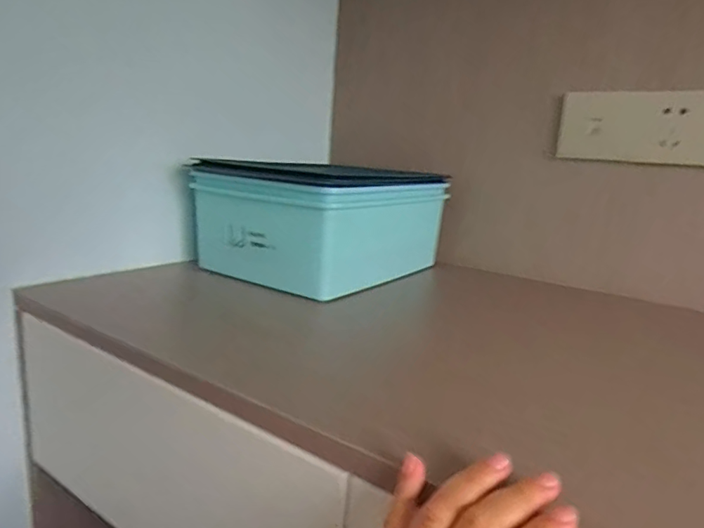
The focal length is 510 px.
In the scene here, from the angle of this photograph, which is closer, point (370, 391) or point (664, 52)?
point (664, 52)

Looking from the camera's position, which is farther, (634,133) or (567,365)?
(567,365)

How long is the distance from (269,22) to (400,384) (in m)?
0.607

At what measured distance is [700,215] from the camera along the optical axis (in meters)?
0.636

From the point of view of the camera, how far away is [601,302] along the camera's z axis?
0.762m

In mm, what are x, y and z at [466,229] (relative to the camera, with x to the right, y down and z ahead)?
(185, -55, 817)

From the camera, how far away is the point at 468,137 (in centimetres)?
77.5

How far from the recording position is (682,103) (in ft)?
1.967

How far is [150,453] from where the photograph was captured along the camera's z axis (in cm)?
44.9

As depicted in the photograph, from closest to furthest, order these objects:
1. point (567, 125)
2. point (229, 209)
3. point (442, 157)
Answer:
point (229, 209)
point (567, 125)
point (442, 157)

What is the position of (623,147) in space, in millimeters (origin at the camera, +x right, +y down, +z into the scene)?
(344, -148, 645)

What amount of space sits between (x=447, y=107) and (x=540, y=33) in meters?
0.159

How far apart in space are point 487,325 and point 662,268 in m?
0.267

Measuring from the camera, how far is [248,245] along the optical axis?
59.4 centimetres

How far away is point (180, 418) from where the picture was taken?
16.68 inches

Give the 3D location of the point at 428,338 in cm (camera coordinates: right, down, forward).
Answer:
(13.0, 12.6, 86.7)

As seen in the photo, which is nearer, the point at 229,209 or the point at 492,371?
the point at 229,209

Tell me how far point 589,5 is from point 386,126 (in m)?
0.327

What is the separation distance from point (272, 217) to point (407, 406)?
1.534 feet

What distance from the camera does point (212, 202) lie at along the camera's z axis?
617 millimetres

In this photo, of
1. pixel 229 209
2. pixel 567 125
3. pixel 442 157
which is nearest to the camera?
pixel 229 209

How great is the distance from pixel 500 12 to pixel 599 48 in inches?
5.53

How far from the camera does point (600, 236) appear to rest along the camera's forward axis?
2.413 feet
